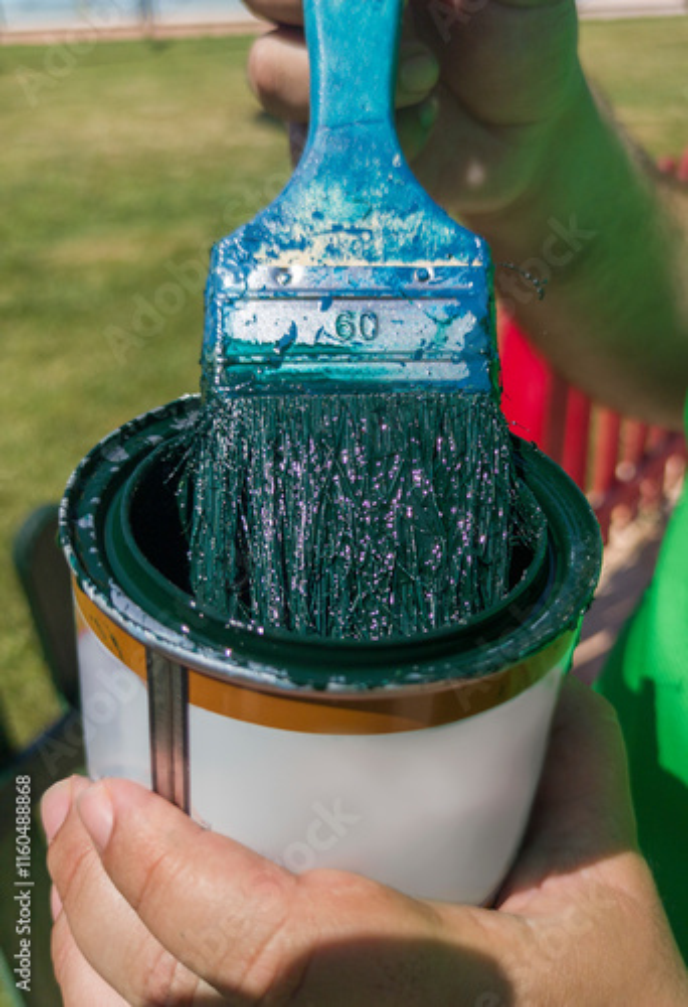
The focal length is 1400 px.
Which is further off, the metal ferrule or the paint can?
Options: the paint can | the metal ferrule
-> the metal ferrule
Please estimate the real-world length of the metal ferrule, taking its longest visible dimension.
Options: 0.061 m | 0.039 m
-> 0.061 m
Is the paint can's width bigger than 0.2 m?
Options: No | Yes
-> No
